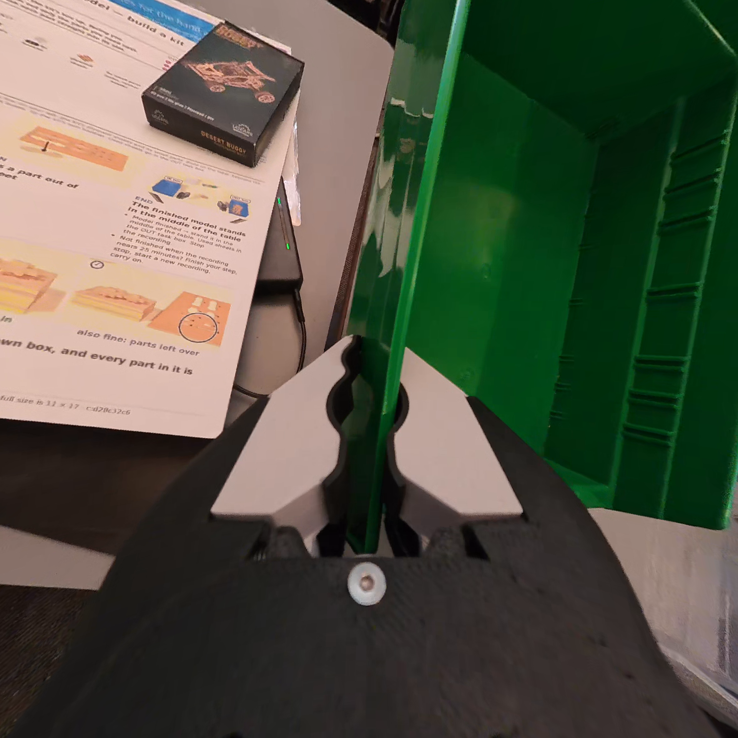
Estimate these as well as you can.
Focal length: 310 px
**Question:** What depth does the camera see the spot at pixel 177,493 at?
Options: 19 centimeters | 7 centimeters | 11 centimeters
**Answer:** 7 centimeters

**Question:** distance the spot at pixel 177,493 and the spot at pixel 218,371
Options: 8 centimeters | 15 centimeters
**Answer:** 15 centimeters

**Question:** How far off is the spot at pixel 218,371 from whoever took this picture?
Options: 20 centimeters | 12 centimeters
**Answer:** 20 centimeters

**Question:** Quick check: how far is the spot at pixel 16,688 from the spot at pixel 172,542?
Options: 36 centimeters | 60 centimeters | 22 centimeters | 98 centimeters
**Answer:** 98 centimeters

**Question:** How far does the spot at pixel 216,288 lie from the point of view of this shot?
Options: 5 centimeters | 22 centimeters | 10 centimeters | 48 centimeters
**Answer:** 22 centimeters

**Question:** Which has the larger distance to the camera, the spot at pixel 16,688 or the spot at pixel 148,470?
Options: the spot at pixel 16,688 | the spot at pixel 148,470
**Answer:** the spot at pixel 16,688

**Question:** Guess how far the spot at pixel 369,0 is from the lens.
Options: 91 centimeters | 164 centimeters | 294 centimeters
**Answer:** 164 centimeters

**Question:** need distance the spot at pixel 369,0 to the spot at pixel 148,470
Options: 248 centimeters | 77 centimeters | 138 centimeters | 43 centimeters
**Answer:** 248 centimeters

